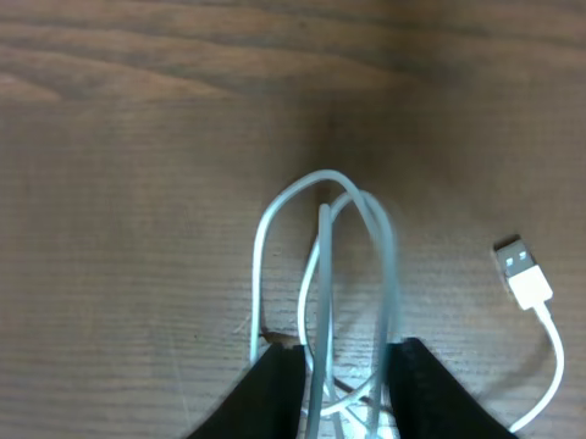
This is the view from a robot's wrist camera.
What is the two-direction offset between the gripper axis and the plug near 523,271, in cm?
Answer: It's 7.8 cm to the right and 2.2 cm down in the gripper's frame.
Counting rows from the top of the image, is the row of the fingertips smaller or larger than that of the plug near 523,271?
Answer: The row number is larger for the fingertips.
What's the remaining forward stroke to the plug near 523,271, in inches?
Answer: About 2.8 in.
